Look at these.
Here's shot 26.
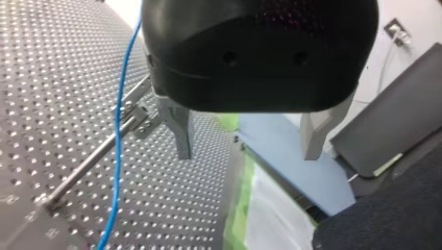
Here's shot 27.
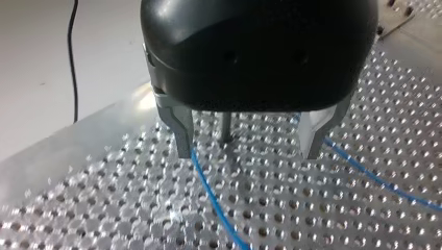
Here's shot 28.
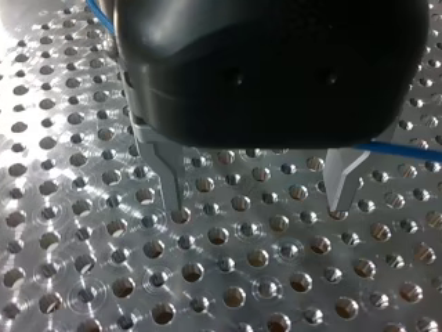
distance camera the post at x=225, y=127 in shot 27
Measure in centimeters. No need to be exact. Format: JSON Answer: {"estimate_cm": 32}
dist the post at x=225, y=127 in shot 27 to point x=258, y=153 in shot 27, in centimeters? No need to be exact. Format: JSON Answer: {"estimate_cm": 4}
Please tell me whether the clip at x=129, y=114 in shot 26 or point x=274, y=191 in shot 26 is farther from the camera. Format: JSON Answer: {"estimate": "point x=274, y=191 in shot 26"}
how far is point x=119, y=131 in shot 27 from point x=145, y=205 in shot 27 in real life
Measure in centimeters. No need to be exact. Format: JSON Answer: {"estimate_cm": 9}
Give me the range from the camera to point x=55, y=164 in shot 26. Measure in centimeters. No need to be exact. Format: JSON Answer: {"estimate_cm": 30}
